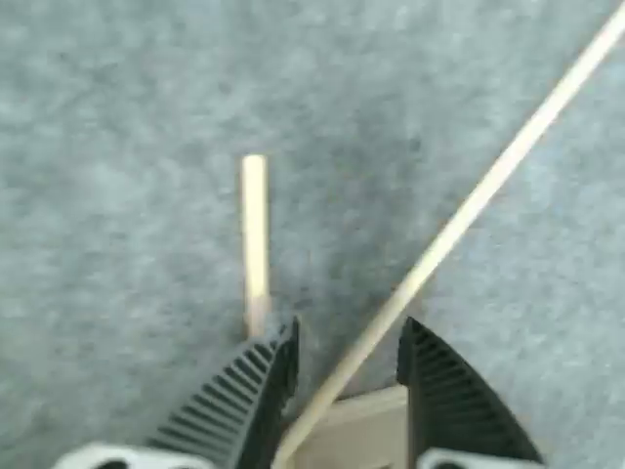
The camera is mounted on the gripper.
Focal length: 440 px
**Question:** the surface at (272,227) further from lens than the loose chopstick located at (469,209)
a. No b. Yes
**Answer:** a. No

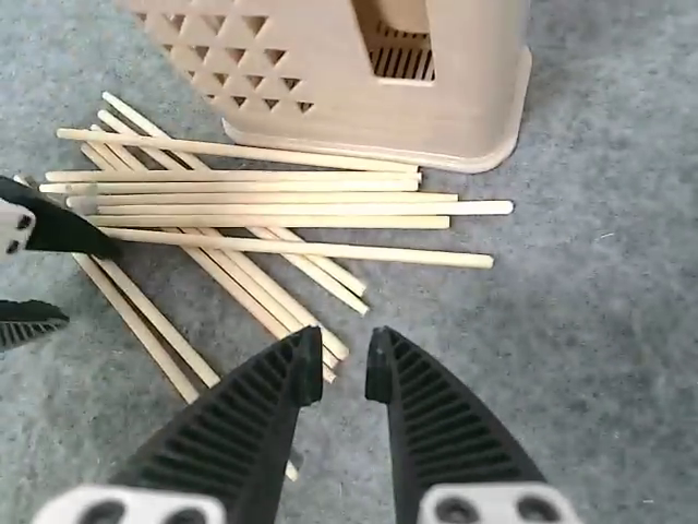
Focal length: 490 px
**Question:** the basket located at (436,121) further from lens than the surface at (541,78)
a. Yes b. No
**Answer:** b. No

